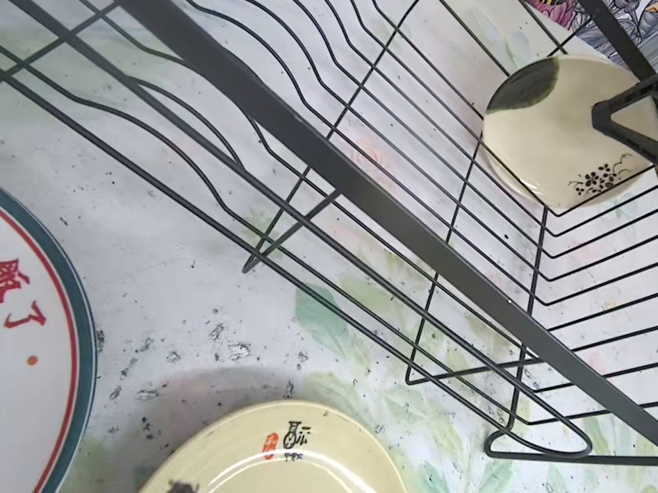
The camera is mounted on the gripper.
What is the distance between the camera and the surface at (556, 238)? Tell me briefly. Its depth is about 45.7 cm.
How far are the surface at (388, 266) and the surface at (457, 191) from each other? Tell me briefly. 10.7 cm
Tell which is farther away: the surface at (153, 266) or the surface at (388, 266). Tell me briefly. the surface at (388, 266)
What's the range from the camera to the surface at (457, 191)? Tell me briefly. Around 40.5 cm.
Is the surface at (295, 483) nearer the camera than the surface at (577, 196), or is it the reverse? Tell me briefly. That's the surface at (295, 483).
